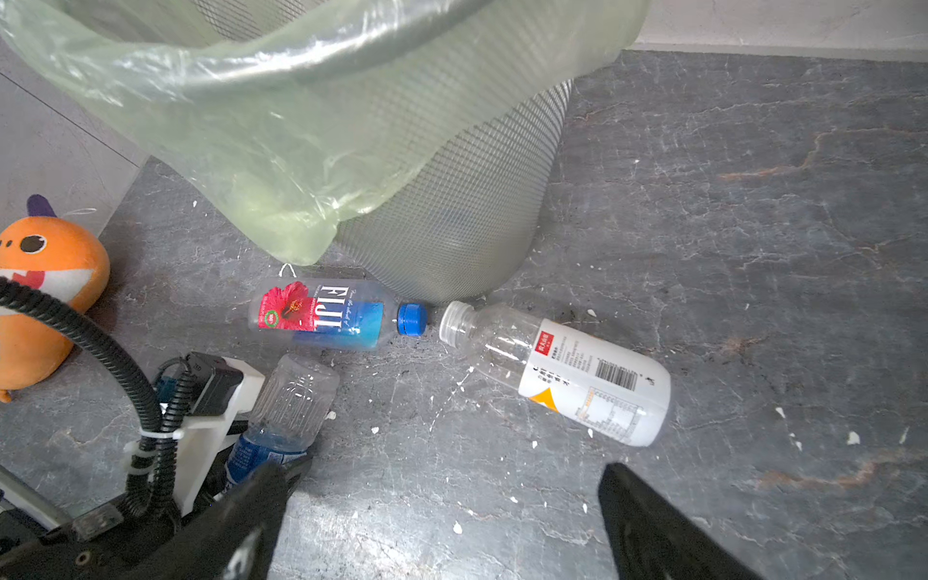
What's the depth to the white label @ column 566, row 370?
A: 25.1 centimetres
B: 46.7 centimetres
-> A
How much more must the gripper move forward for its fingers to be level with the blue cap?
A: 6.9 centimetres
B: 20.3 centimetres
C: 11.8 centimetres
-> B
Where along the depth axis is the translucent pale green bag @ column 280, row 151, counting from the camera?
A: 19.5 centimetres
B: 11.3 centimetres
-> B
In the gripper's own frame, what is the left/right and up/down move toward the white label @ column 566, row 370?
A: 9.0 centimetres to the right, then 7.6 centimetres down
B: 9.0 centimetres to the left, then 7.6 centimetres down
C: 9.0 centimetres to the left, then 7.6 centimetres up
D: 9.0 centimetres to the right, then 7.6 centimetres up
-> A
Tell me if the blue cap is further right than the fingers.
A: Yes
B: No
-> B
